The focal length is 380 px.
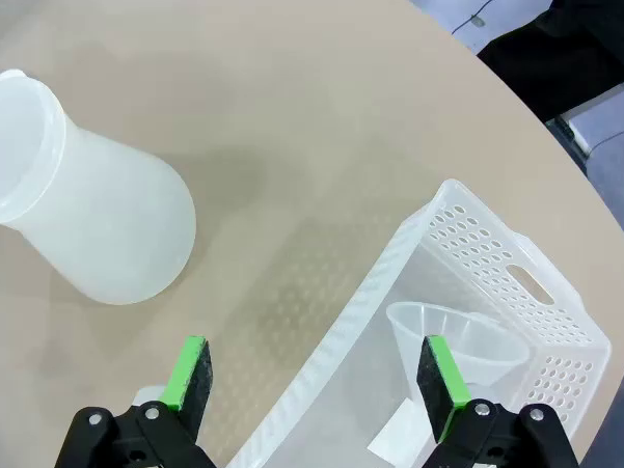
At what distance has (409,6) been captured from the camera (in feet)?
1.043

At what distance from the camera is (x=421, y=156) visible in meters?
0.295

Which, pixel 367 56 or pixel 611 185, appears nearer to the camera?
pixel 367 56

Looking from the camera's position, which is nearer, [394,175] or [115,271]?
[115,271]

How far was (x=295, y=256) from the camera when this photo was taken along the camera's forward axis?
0.265 m

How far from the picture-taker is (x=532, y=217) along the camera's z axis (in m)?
0.311

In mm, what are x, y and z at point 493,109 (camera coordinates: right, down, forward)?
(174, -119, 318)

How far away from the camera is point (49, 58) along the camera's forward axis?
0.245 m

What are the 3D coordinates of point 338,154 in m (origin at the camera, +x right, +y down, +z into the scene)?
(0.021, -0.061, 0.281)

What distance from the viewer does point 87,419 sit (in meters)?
0.077

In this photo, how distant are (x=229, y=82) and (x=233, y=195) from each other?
92 mm

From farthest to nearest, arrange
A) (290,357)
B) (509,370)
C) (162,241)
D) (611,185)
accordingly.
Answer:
(611,185) → (509,370) → (290,357) → (162,241)

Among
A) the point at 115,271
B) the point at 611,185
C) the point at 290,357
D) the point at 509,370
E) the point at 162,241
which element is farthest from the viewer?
the point at 611,185

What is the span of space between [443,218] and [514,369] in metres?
0.165

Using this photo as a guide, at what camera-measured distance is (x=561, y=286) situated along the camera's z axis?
0.223 metres

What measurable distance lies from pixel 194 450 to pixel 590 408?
42.9cm

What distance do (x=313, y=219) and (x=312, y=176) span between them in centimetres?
3.2

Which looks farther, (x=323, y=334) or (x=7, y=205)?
(x=323, y=334)

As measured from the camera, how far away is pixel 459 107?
310 mm

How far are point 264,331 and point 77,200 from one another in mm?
169

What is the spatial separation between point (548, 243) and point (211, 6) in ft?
1.239

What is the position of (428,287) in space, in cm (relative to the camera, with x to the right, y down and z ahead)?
(9.0, 4.2, 28.1)

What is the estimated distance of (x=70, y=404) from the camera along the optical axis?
218 millimetres
